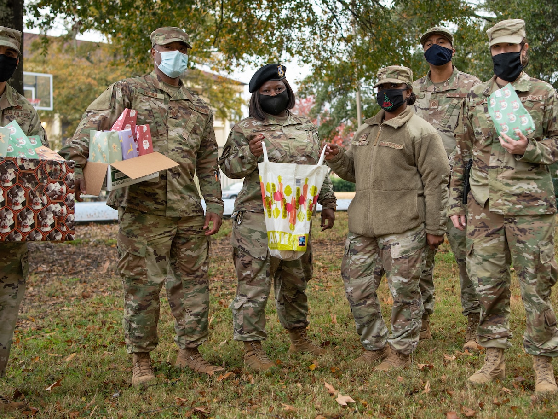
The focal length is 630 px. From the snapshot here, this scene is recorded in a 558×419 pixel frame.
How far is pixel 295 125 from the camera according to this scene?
17.5 feet

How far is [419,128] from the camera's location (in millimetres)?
5081

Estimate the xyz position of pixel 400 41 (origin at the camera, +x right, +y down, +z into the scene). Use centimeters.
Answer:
(264, -364, 1356)

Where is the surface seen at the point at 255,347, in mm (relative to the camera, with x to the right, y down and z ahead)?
(-186, 1142, 5295)

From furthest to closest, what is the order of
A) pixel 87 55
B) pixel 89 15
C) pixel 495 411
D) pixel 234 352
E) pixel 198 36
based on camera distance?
pixel 87 55 → pixel 198 36 → pixel 89 15 → pixel 234 352 → pixel 495 411

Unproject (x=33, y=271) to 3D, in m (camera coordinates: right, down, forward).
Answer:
(-3.99, 1.02, 10.77)

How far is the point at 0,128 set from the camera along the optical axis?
4260mm

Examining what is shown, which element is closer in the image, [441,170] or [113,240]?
[441,170]

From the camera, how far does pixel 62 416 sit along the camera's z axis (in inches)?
173

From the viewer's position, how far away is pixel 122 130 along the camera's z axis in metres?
4.63

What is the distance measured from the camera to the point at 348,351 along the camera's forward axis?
5669 mm

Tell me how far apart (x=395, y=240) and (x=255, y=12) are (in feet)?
32.4

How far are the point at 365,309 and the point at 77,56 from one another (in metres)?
28.5

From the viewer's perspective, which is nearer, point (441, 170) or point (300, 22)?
point (441, 170)

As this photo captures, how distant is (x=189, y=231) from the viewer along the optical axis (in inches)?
205

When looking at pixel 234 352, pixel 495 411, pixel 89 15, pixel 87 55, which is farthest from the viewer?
pixel 87 55

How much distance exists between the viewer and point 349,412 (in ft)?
13.5

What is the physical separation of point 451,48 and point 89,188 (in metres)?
3.47

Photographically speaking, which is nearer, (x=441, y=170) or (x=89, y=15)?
(x=441, y=170)

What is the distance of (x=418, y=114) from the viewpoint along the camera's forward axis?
6094 millimetres

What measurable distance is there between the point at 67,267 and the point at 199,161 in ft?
21.5

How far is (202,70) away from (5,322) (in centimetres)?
2449

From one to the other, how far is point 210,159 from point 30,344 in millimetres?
2746
